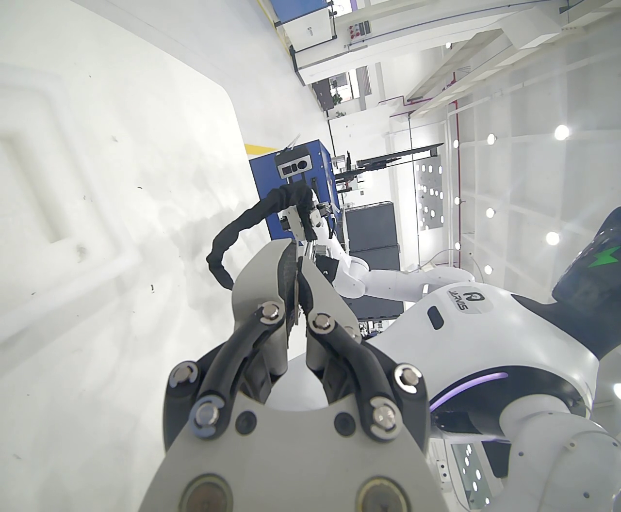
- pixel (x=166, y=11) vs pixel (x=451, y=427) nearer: Pixel (x=451, y=427)
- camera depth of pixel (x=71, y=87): 25 centimetres
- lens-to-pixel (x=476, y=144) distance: 548 centimetres
